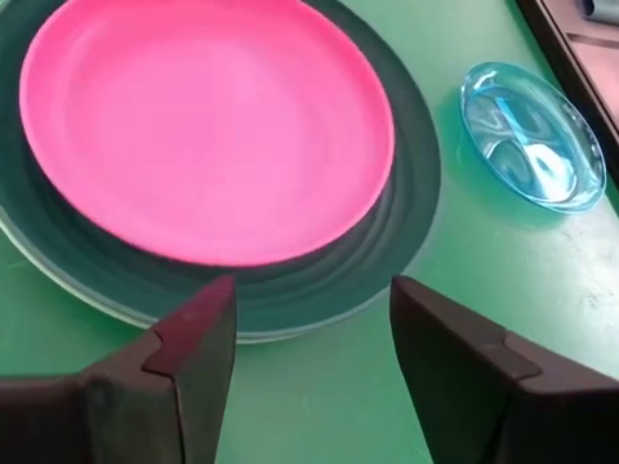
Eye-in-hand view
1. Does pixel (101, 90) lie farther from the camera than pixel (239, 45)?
no
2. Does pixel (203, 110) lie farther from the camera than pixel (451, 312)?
yes
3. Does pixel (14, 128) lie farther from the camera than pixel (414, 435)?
no
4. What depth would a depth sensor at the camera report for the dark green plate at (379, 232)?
23.3 centimeters
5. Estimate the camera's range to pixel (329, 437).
21.4 centimeters
